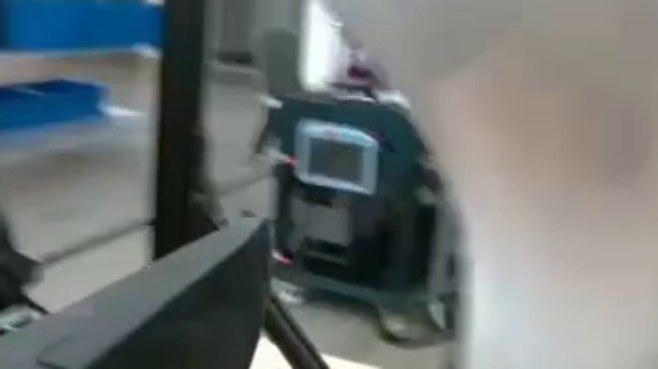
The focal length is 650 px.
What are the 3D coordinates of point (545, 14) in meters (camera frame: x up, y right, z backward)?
(0.018, 0.023, -0.066)

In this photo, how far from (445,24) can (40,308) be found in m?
0.75

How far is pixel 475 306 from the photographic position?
0.09m

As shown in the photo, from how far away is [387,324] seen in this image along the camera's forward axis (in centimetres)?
238.7

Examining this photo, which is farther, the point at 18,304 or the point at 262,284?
the point at 18,304

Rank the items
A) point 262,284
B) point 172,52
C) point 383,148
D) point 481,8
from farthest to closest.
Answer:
point 383,148 > point 172,52 > point 262,284 > point 481,8

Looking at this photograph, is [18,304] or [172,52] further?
[18,304]

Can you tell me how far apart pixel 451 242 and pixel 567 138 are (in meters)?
2.34

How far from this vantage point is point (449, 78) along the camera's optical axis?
78 millimetres

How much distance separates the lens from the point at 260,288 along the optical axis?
0.10 metres

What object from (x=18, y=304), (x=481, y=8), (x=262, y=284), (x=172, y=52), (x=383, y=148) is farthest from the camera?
(x=383, y=148)

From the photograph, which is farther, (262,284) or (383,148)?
(383,148)

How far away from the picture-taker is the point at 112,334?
71mm

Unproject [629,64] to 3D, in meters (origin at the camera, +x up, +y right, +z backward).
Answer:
(0.013, 0.033, -0.065)

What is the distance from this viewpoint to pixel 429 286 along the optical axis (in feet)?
7.96

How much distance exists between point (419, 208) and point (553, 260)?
2.28m

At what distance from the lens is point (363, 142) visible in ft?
7.22

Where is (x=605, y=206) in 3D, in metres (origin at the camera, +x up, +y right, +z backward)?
(-0.003, 0.034, -0.076)

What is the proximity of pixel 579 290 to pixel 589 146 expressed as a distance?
21 mm

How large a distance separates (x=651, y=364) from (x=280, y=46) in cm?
301.9

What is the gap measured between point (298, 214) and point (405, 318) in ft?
1.83

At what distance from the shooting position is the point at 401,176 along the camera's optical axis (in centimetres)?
228.1

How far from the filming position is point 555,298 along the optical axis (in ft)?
0.28
